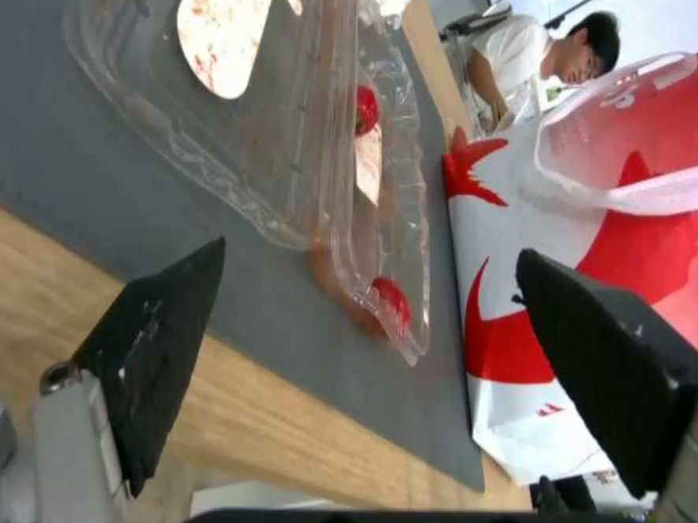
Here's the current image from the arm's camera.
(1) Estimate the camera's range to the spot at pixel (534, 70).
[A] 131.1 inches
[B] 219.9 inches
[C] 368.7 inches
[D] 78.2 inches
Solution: [D]
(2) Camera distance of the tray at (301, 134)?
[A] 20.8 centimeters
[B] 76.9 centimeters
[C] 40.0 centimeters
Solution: [A]
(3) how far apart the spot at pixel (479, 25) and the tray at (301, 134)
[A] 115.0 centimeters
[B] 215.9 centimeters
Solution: [B]
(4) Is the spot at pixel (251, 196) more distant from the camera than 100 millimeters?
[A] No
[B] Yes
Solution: [B]
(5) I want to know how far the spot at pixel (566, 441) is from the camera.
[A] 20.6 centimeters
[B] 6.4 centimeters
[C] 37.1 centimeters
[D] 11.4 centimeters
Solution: [C]
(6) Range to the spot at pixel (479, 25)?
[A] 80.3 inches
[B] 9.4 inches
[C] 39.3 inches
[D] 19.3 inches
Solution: [A]
